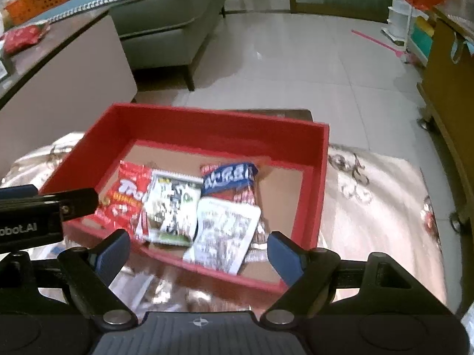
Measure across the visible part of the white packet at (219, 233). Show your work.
Physical size ≈ 5.5 cm
Edges: (197, 227), (251, 242)
Apparent size = √((251 - 197)² + (242 - 227)²) = 56 px
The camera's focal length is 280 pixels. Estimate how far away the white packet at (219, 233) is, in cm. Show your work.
Depth = focal length × physical size / apparent size = 280 × 5.5 / 56 = 27.5 cm
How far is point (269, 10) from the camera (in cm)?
152.2
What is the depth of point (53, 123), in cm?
50.5
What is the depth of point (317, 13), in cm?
139.4
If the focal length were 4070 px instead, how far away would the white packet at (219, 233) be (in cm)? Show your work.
Depth = focal length × physical size / apparent size = 4070 × 5.5 / 56 = 399.7 cm
